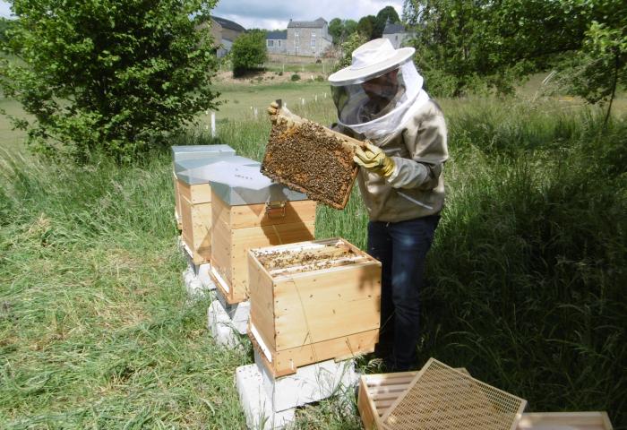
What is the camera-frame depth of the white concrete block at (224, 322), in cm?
297.5
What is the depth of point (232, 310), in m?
2.861
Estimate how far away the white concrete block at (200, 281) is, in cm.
359.6
